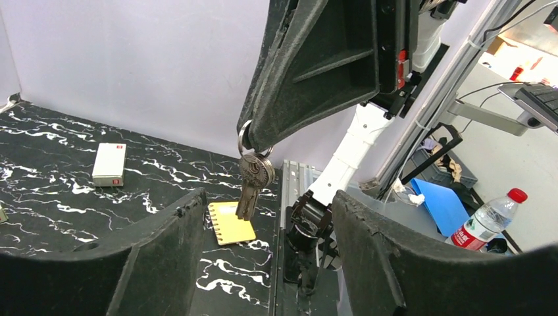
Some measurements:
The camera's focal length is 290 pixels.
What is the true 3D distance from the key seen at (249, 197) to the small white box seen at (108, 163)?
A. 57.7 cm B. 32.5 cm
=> A.
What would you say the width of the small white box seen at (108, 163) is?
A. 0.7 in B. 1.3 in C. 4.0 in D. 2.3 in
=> D.
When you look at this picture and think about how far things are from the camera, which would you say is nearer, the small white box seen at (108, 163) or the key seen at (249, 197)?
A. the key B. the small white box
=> A.
